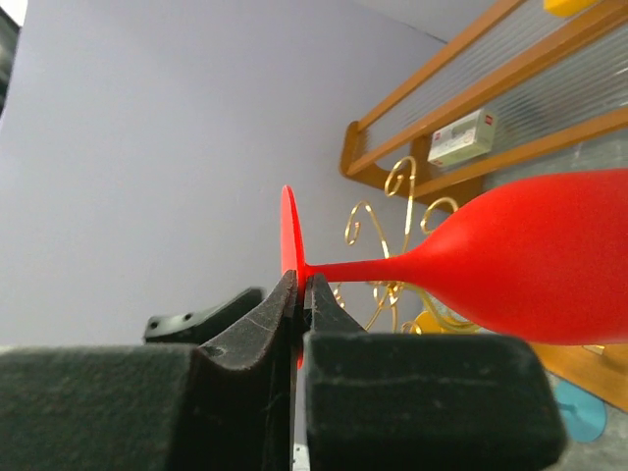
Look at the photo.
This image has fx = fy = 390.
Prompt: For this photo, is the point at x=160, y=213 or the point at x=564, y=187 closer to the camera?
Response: point at x=564, y=187

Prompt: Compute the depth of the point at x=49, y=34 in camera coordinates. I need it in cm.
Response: 64.8

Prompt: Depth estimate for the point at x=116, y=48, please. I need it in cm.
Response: 67.6

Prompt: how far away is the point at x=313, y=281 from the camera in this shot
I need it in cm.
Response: 13.0

